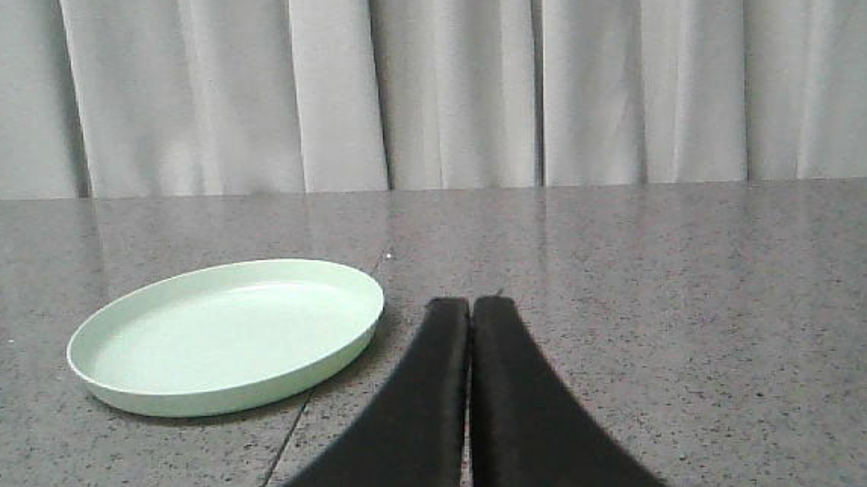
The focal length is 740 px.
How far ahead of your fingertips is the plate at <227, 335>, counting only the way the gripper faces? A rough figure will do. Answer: 29 centimeters from the fingertips.
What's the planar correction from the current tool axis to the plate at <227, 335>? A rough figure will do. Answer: It's 15 centimeters to the left and 19 centimeters down.
